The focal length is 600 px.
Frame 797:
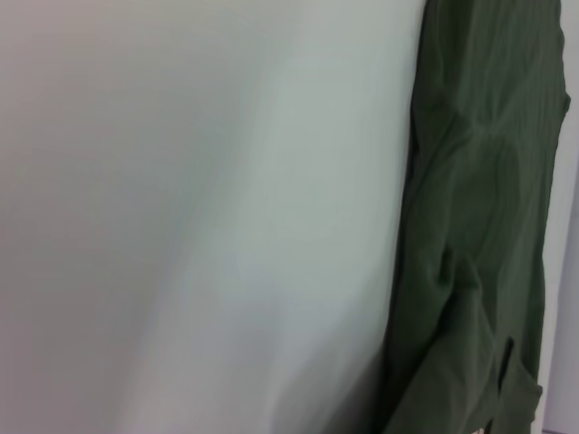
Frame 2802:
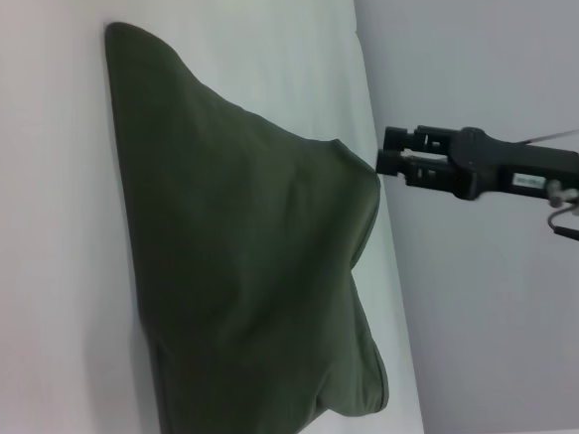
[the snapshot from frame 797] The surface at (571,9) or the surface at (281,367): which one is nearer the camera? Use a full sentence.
Looking at the surface at (571,9) and the surface at (281,367), what sits nearer the lens is the surface at (281,367).
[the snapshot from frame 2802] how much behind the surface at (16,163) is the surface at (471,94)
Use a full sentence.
The depth offset of the surface at (471,94) relative to the surface at (16,163) is 61.5 cm.
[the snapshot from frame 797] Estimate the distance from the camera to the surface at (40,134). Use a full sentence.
The camera is separated from the surface at (40,134) by 9.8 cm.
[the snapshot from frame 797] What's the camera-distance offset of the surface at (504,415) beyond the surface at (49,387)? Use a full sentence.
Relative to the surface at (49,387), the surface at (504,415) is further back by 42.4 cm.
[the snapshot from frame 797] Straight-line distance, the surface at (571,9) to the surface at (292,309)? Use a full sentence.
Measured point to point, the surface at (571,9) and the surface at (292,309) are 76.2 cm apart.
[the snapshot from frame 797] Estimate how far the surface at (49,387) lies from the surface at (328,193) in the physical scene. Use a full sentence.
In the real scene, the surface at (328,193) and the surface at (49,387) are separated by 11.5 cm, point to point.
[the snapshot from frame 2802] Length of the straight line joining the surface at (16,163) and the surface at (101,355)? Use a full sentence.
Taking depth into account, the surface at (16,163) and the surface at (101,355) are 8.4 cm apart.
